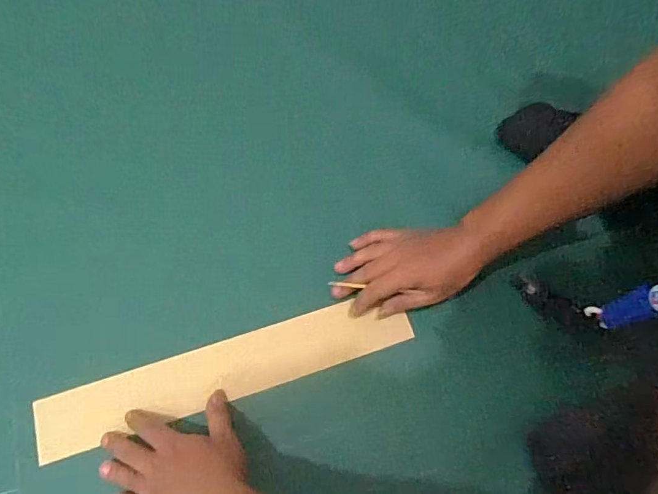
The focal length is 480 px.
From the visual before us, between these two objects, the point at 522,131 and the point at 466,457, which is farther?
the point at 522,131

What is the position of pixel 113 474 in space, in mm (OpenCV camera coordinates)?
(-212, 224, 467)

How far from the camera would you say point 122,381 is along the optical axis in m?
0.508

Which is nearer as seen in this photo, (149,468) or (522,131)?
(149,468)

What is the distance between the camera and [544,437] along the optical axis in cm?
49.1

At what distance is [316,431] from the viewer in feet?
1.649

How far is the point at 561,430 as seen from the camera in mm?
490

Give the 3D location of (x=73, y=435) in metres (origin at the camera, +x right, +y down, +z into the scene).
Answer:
(-0.265, 0.195, 0.490)

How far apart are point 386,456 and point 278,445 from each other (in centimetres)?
11.2

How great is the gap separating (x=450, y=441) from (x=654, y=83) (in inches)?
14.68

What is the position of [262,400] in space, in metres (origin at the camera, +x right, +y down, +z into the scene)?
(-0.071, 0.164, 0.510)

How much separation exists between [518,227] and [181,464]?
0.377 meters

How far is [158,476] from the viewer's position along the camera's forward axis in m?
0.420

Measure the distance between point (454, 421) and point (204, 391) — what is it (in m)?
0.270

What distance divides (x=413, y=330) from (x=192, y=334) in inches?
13.03

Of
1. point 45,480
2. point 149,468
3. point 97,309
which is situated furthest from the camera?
point 97,309

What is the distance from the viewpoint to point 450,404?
1.711 ft

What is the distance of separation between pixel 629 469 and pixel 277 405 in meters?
0.346

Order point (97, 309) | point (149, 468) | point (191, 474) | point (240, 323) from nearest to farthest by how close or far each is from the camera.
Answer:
point (191, 474) → point (149, 468) → point (97, 309) → point (240, 323)

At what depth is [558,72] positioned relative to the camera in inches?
24.84

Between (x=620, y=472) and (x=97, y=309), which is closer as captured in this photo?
(x=620, y=472)

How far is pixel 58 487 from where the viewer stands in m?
0.478

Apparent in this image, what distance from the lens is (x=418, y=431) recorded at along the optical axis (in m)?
0.510
